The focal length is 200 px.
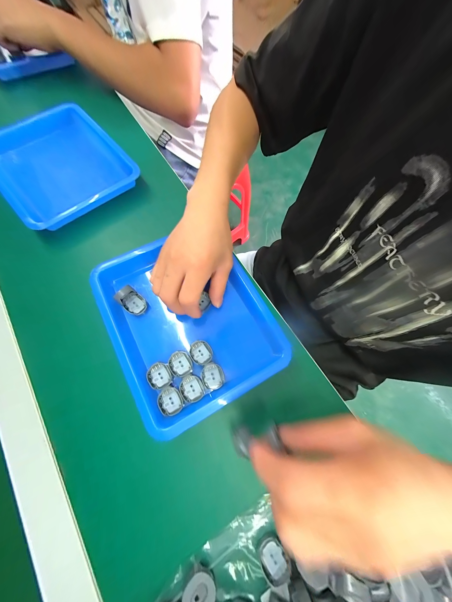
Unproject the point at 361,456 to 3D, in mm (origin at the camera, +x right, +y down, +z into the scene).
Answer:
(83, 96, 123)

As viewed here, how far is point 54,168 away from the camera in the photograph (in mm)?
350

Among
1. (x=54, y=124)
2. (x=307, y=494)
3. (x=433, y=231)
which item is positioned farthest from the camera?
(x=54, y=124)

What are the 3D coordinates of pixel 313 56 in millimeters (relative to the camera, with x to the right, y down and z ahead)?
(90, -252, 207)

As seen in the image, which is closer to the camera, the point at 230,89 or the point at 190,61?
the point at 230,89

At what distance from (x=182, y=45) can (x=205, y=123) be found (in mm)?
222

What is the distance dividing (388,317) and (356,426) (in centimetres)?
14.1

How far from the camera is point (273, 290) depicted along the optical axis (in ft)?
1.252

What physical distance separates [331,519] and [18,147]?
591 mm

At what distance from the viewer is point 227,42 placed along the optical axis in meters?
0.477

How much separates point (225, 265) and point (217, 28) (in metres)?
0.593

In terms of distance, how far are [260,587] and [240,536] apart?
40 mm

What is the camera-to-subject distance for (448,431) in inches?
35.10

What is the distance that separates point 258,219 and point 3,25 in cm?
104.3

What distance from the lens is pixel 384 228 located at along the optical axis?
21.1 cm

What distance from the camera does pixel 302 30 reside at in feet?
0.670

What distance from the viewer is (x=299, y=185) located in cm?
128.2

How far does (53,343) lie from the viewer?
0.336 m

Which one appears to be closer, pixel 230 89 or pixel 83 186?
pixel 230 89

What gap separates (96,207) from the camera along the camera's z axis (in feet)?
1.017

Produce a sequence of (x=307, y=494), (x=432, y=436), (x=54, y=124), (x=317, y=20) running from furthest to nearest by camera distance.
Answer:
(x=432, y=436), (x=54, y=124), (x=317, y=20), (x=307, y=494)

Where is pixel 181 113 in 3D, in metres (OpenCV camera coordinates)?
(-0.087, -0.363, 0.387)
